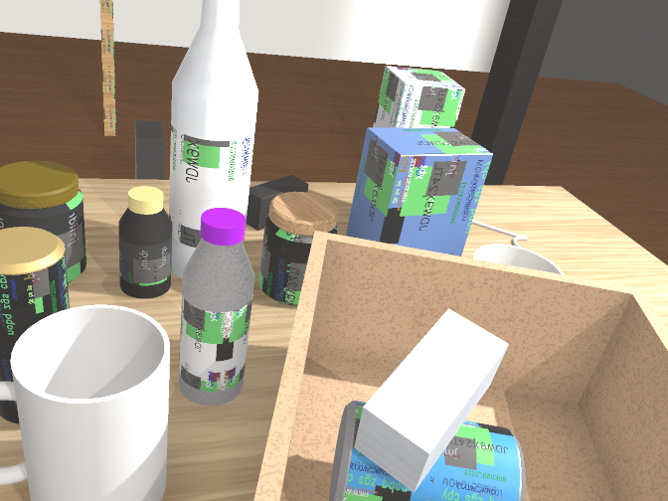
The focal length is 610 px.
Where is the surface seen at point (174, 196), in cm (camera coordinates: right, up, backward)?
(-14.9, 5.1, -56.6)

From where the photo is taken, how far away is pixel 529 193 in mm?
940

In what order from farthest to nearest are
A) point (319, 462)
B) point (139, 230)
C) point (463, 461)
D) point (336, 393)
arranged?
point (139, 230) → point (336, 393) → point (319, 462) → point (463, 461)

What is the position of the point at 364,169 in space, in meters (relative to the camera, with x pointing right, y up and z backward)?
(0.028, 0.076, -0.571)

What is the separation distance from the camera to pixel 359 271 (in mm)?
482

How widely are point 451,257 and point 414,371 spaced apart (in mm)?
150

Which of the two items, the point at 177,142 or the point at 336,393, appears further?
the point at 177,142

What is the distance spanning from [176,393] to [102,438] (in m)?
0.154

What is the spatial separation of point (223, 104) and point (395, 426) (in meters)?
0.313

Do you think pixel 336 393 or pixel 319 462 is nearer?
pixel 319 462

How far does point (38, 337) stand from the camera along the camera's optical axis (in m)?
0.346

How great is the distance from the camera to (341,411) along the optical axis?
47.8cm

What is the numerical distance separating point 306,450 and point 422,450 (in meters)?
0.147

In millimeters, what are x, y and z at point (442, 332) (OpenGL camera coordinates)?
(66, -50, -370)

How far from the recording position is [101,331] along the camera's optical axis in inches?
14.75

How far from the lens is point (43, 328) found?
13.68 inches

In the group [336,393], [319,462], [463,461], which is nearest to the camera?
[463,461]

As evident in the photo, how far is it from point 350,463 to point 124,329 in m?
0.159

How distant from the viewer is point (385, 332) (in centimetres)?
50.9

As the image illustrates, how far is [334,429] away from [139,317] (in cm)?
17.8

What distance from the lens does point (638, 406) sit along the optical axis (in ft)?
1.430

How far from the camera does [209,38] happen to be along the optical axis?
0.501 m
